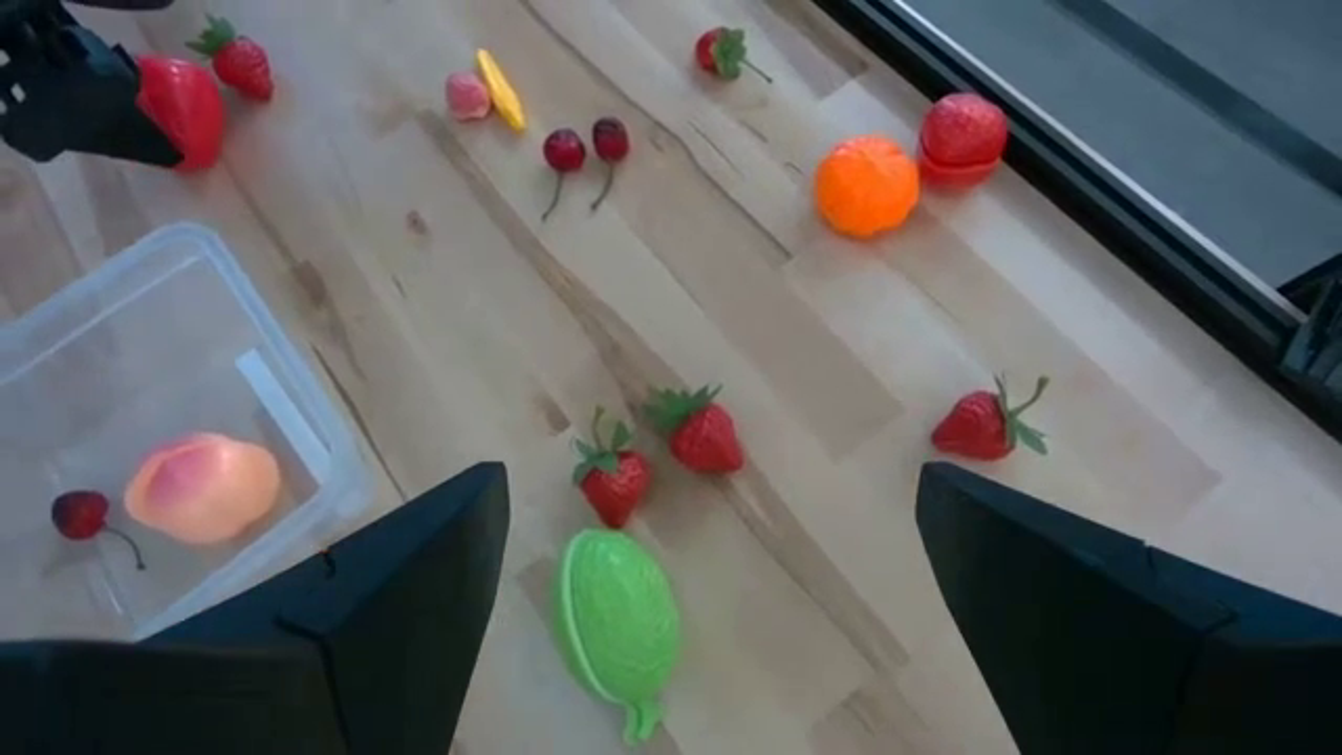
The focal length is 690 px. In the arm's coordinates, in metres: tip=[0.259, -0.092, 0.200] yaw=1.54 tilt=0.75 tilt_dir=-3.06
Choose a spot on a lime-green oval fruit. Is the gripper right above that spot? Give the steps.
Lime-green oval fruit: at (617, 615)
Where the gripper would land: (740, 590)
Gap right in the image ≈ -0.049 m
Gap up in the image ≈ -0.012 m
Image right, in the arm's axes = (cos(yaw), sin(yaw)) = (cos(1.54), sin(1.54)) = (0.031, 1.000)
Image up, in the arm's axes = (-sin(yaw), cos(yaw)) = (-1.000, 0.031)
Move = gap right · image right + gap up · image up = -0.049 · (0.031, 1.000) + (-0.012) · (-1.000, 0.031) = (0.010, -0.049) m
New position = tip + move = (0.259, -0.092) + (0.010, -0.049) = (0.269, -0.141) m
Distance to move = √(0.010² + (-0.049)²) = 0.050 m
Lined up (within 0.02 m)? 0.050 ≥ 0.02, so no
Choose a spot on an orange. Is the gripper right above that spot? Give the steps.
Orange: at (869, 170)
Where the gripper would land: (740, 590)
Gap right in the image ≈ 0.070 m
Gap up in the image ≈ 0.194 m
Image right, in the arm's axes = (cos(yaw), sin(yaw)) = (cos(1.54), sin(1.54)) = (0.031, 1.000)
Image up, in the arm's axes = (-sin(yaw), cos(yaw)) = (-1.000, 0.031)
Move = gap right · image right + gap up · image up = 0.070 · (0.031, 1.000) + 0.194 · (-1.000, 0.031) = (-0.192, 0.076) m
New position = tip + move = (0.259, -0.092) + (-0.192, 0.076) = (0.067, -0.016) m
Distance to move = √((-0.192)² + 0.076²) = 0.206 m
Lined up (within 0.02 m)? 0.206 ≥ 0.02, so no
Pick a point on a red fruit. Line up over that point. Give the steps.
Red fruit: at (980, 430)
Where the gripper would land: (740, 590)
Gap right in the image ≈ 0.107 m
Gap up in the image ≈ 0.064 m
Image right, in the arm's axes = (cos(yaw), sin(yaw)) = (cos(1.54), sin(1.54)) = (0.031, 1.000)
Image up, in the arm's axes = (-sin(yaw), cos(yaw)) = (-1.000, 0.031)
Move = gap right · image right + gap up · image up = 0.107 · (0.031, 1.000) + 0.064 · (-1.000, 0.031) = (-0.061, 0.109) m
New position = tip + move = (0.259, -0.092) + (-0.061, 0.109) = (0.198, 0.017) m
Distance to move = √((-0.061)² + 0.109²) = 0.125 m
Lined up before moving (within 0.02 m)? 0.125 ≥ 0.02, so no
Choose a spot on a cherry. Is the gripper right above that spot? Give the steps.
Cherry: at (80, 506)
Where the gripper would land: (740, 590)
Gap right in the image ≈ -0.317 m
Gap up in the image ≈ 0.038 m
Image right, in the arm's axes = (cos(yaw), sin(yaw)) = (cos(1.54), sin(1.54)) = (0.031, 1.000)
Image up, in the arm's axes = (-sin(yaw), cos(yaw)) = (-1.000, 0.031)
Move = gap right · image right + gap up · image up = -0.317 · (0.031, 1.000) + 0.038 · (-1.000, 0.031) = (-0.048, -0.316) m
New position = tip + move = (0.259, -0.092) + (-0.048, -0.316) = (0.211, -0.408) m
Distance to move = √((-0.048)² + (-0.316)²) = 0.320 m
Lined up (within 0.02 m)? 0.320 ≥ 0.02, so no
